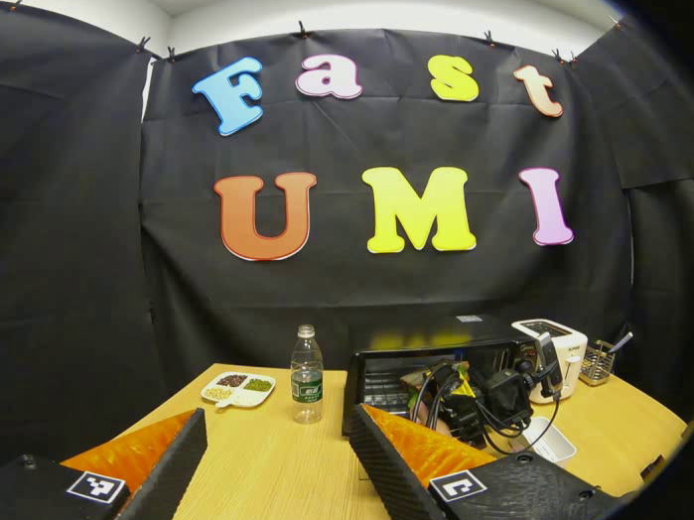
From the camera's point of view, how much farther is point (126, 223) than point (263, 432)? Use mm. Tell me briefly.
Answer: Something like 285mm.
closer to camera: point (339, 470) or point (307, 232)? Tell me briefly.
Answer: Point (339, 470), I think.
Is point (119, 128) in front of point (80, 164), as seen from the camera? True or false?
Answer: False.
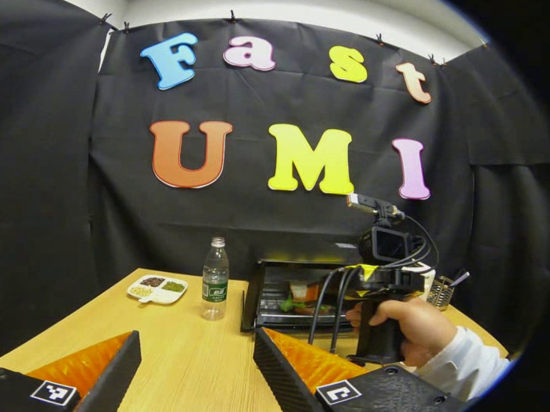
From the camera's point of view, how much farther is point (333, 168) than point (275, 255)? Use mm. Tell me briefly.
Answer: Something like 452mm.
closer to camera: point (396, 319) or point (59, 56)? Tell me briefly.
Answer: Point (396, 319), I think.
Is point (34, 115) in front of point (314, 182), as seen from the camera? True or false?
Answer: True.
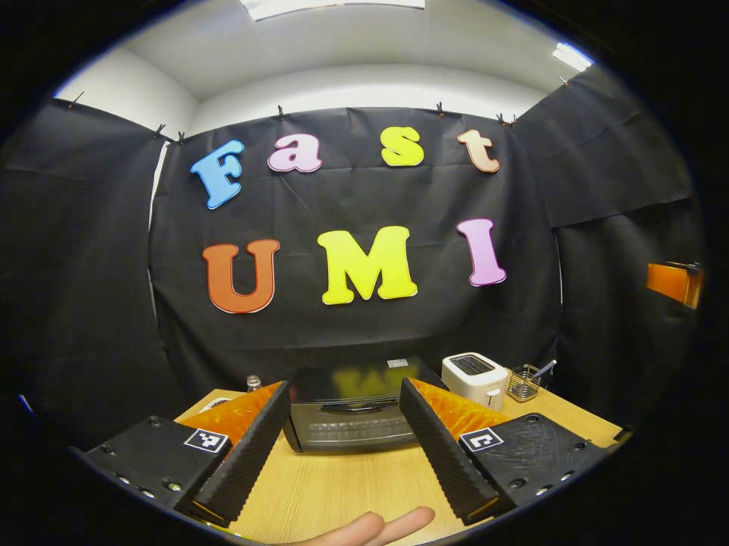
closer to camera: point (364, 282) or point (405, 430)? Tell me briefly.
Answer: Point (405, 430), I think.
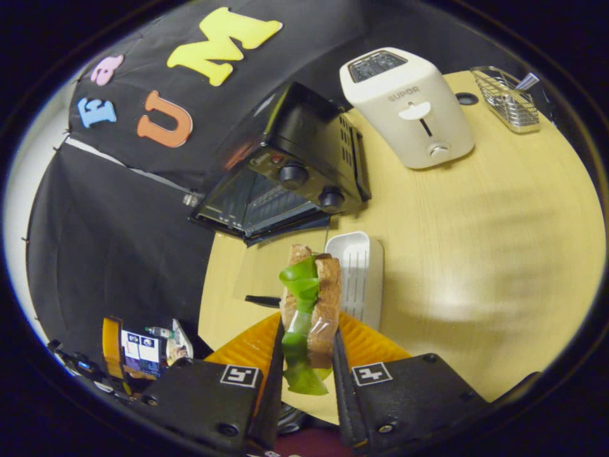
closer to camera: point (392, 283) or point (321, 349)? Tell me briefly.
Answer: Point (321, 349), I think.
